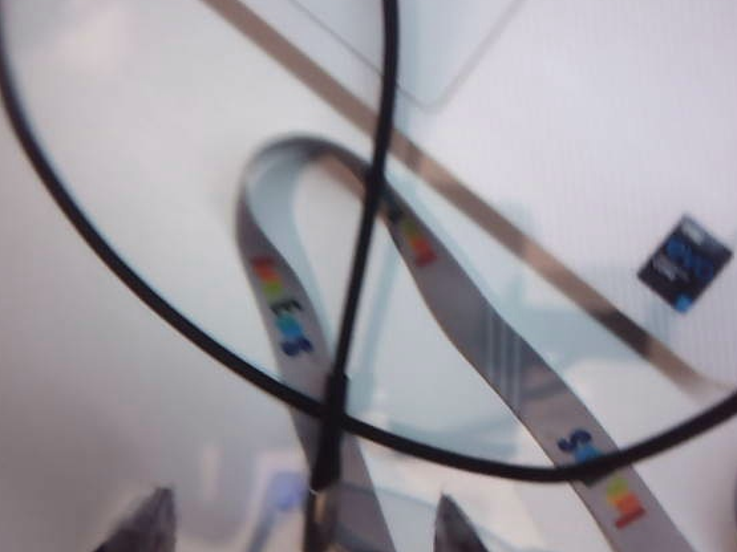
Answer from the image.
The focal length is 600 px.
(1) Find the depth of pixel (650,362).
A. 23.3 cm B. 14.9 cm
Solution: B. 14.9 cm
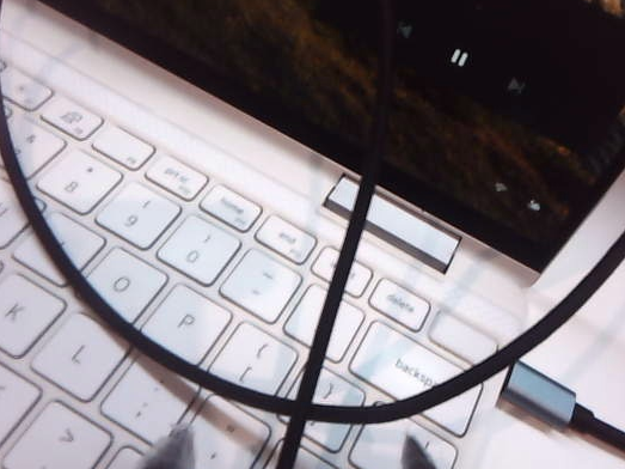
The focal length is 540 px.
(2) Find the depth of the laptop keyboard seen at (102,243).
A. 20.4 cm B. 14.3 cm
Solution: B. 14.3 cm
